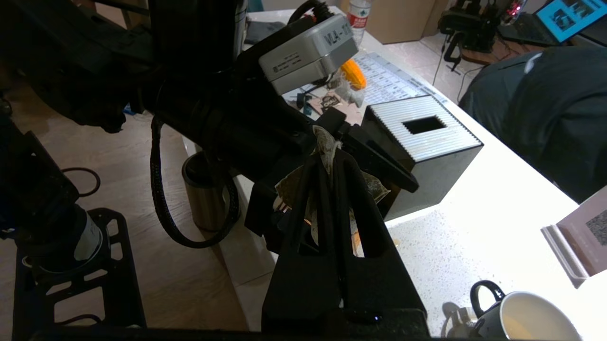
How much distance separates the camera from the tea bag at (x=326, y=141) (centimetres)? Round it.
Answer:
12
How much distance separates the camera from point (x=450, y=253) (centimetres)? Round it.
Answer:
50
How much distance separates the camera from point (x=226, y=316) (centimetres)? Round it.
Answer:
117
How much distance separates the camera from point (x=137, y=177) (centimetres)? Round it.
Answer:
158
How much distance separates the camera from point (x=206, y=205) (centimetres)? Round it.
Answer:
125
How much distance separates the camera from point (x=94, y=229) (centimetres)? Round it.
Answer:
47
